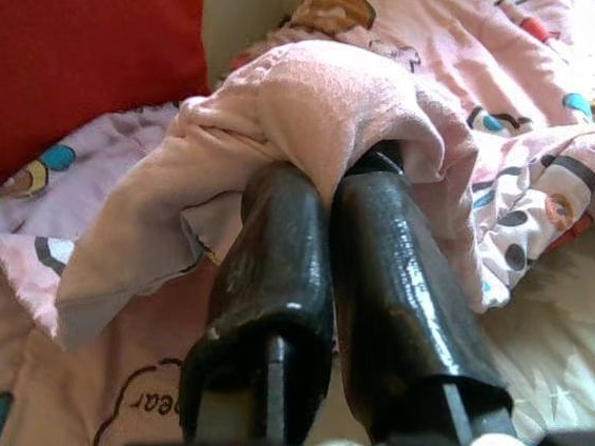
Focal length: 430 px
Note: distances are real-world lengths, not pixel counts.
From the spot at pixel [62, 161], how far is the spot at pixel [568, 281]? A rough figure will do. Spell it out.
Answer:
Fifty-six centimetres.
How far is the spot at pixel [66, 118] from the spot at pixel [571, 382]? A rough figure will do. Spell it out.
Answer:
Fifty-nine centimetres.
What's the camera depth reading for the spot at pixel [303, 154]? A rough figure will do. Spell it out.
Answer:
Eight centimetres.
Work out how far the spot at pixel [60, 206] is from the camera's viewpoint. A rough figure will do. Spell it out.
Answer:
Forty-three centimetres.
The spot at pixel [364, 24] and the spot at pixel [303, 154]: distance? A rough figure will do. Spell it out.
Answer:
Seventy-two centimetres.
